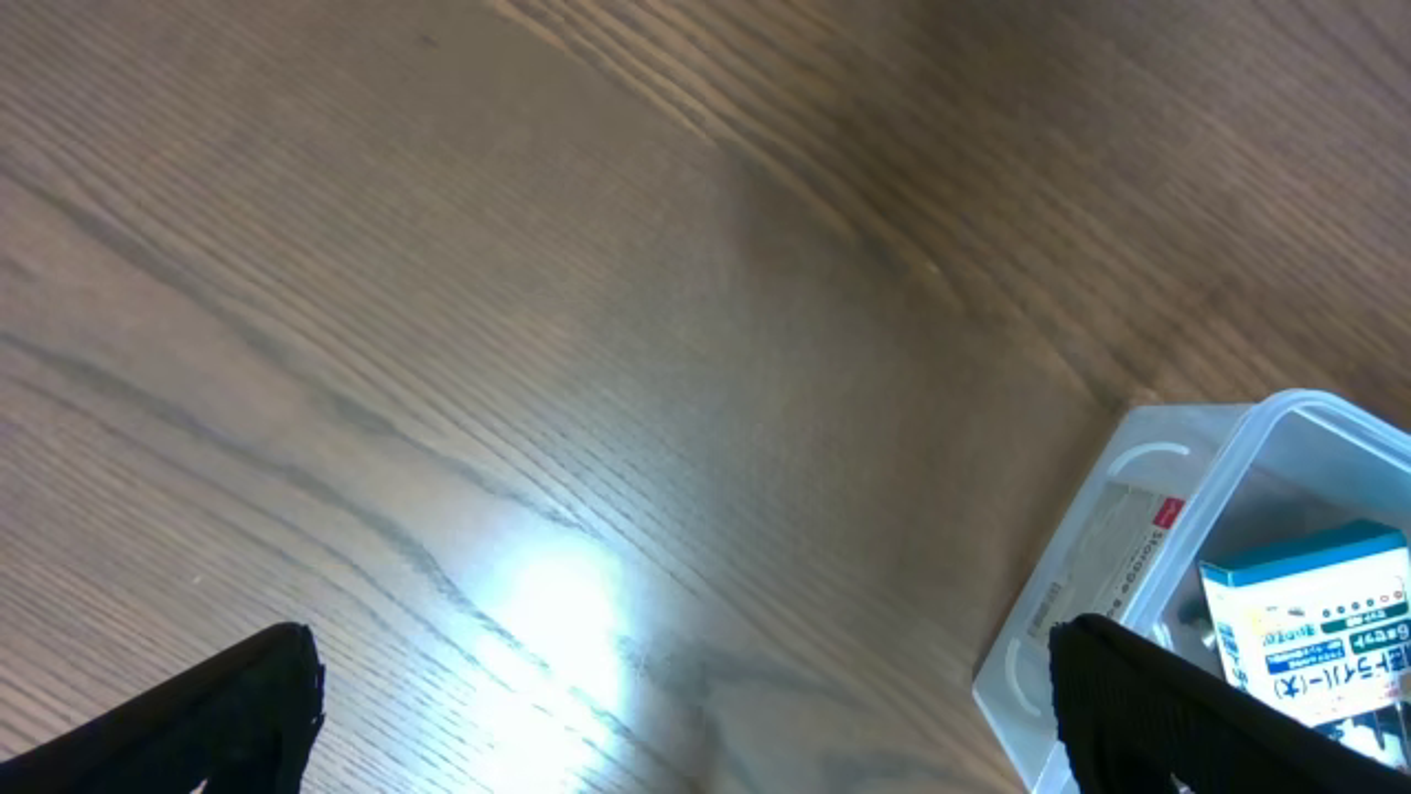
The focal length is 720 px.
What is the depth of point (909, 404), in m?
0.339
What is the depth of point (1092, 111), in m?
0.335
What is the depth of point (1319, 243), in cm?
33.8
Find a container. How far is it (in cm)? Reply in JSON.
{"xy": [1202, 451], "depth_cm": 26.7}
